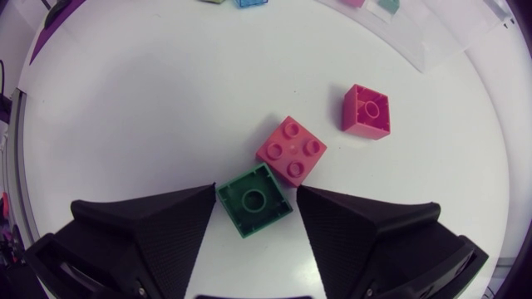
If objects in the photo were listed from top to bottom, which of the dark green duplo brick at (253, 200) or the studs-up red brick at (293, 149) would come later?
the dark green duplo brick
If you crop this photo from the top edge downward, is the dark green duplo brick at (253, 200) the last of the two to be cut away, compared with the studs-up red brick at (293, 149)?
yes
